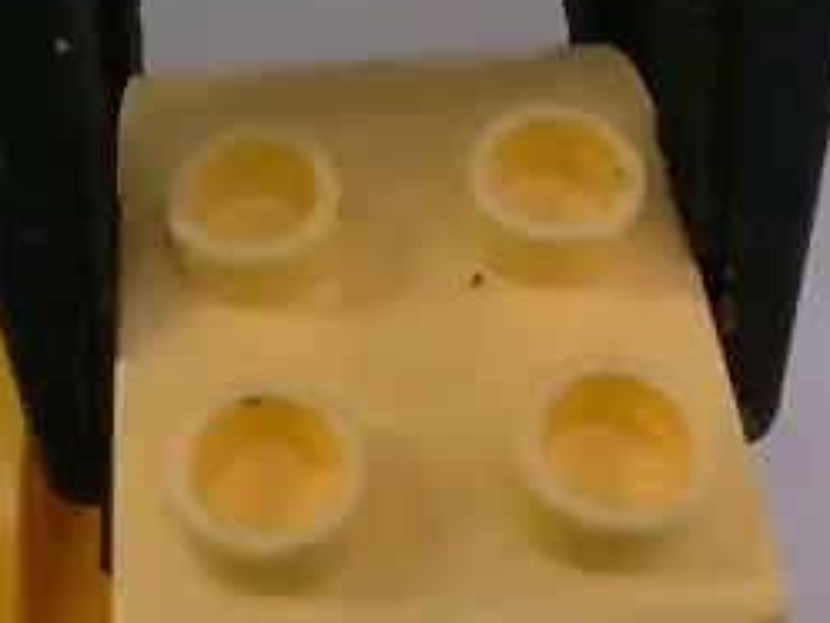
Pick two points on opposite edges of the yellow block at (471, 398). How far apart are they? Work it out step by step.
True size ≈ 3.1 cm
Edge pixels: (118, 398), (731, 398)
Apparent size = 731 - 118 = 613 px
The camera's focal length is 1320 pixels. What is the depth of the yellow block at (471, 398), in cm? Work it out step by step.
Distance from the camera = focal length × true size / apparent size = 1320 × 3.1 / 613 = 6.7 cm
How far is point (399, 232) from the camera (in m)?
0.072
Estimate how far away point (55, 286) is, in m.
0.069
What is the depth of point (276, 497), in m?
0.065
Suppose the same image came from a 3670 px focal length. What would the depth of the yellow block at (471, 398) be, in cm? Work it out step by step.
Distance from the camera = focal length × true size / apparent size = 3670 × 3.1 / 613 = 18.6 cm
